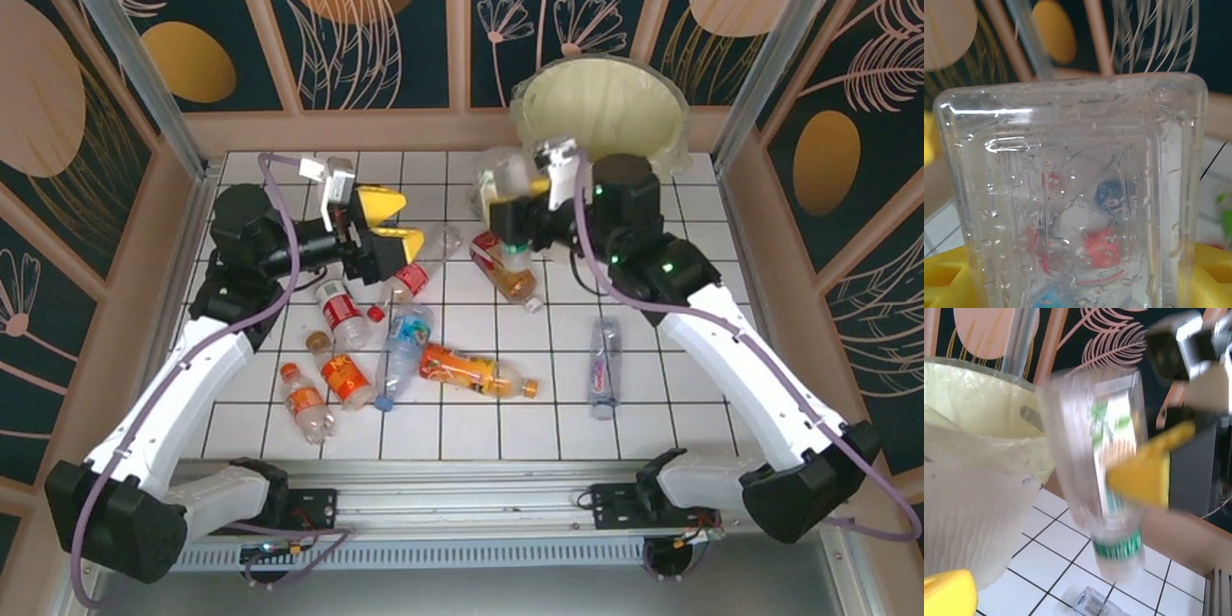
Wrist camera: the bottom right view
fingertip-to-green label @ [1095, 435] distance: 10.4 cm
